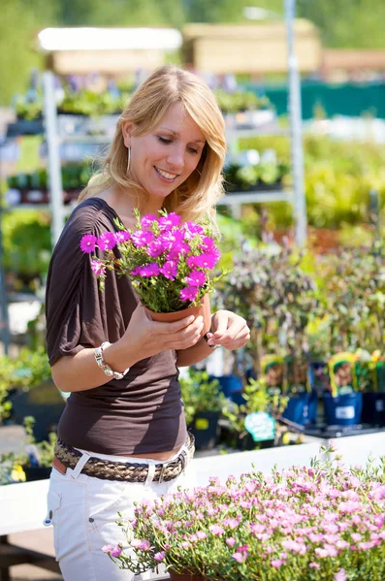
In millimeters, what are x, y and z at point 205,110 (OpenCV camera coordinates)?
(25, -361, 1787)

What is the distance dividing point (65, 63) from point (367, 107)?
13.6m

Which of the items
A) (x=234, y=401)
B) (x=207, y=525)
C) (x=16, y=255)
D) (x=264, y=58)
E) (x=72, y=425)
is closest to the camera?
(x=207, y=525)

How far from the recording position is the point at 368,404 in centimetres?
365

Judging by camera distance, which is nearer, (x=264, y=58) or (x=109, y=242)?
(x=109, y=242)

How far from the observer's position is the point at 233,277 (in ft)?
12.0

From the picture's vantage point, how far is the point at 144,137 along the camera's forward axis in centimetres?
180

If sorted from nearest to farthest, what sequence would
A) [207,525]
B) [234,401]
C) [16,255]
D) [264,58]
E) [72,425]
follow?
1. [207,525]
2. [72,425]
3. [234,401]
4. [16,255]
5. [264,58]

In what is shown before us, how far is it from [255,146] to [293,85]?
7.97m

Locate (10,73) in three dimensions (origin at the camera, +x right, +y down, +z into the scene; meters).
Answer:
(-6.64, -7.91, 32.56)

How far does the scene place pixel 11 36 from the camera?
110 ft

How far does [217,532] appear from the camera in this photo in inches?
53.8

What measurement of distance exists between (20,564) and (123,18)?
42460mm

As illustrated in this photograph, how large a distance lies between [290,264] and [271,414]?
690mm

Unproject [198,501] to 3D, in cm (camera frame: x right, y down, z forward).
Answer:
(1, 36, 152)

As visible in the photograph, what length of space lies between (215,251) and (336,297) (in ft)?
8.00

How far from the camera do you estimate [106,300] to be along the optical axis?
1.68 m

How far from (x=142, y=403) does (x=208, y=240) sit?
1.39ft

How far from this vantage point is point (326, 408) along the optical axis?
357cm

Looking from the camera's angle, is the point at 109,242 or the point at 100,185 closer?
the point at 109,242

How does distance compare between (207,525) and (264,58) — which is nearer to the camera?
(207,525)

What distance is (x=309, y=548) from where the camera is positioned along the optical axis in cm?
127

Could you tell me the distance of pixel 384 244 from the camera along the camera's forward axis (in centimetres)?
402
